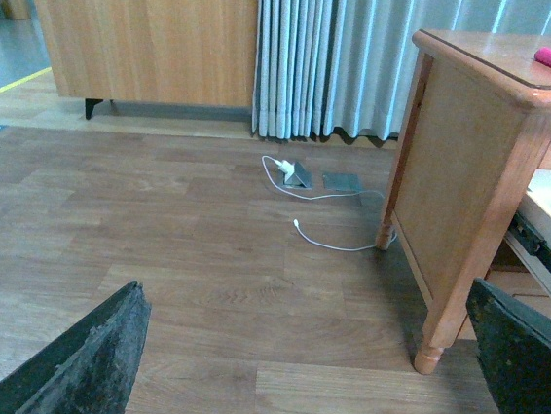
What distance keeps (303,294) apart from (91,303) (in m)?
0.46

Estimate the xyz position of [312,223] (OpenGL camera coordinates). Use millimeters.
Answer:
(106, -48, -1114)

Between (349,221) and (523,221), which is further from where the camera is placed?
(349,221)

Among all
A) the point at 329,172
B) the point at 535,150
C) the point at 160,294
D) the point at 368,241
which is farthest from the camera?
the point at 329,172

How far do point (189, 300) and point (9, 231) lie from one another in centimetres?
56.7

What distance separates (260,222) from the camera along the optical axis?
1.10 meters

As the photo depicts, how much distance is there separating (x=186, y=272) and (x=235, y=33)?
99.9 cm

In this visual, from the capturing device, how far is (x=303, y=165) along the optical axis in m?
1.43

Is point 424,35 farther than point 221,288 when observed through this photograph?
No

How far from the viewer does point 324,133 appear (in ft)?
5.32

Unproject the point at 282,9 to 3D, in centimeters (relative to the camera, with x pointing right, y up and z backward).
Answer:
(2.4, 66.3, -132.0)

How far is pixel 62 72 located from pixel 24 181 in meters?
0.61

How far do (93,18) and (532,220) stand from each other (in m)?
1.60

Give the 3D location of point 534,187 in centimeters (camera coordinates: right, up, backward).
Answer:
(38.5, 2.9, -58.4)

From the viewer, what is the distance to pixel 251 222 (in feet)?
3.61

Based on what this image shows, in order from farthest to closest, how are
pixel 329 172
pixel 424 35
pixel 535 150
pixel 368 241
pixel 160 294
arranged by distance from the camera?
pixel 329 172, pixel 368 241, pixel 160 294, pixel 424 35, pixel 535 150

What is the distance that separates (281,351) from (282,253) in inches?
11.84

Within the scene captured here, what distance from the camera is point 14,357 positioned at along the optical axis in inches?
27.14

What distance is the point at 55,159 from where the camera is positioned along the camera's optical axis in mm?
1374

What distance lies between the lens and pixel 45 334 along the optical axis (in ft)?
2.42

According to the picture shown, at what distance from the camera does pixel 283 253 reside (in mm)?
991

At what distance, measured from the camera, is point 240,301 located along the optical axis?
2.770ft

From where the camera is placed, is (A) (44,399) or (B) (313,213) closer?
(A) (44,399)
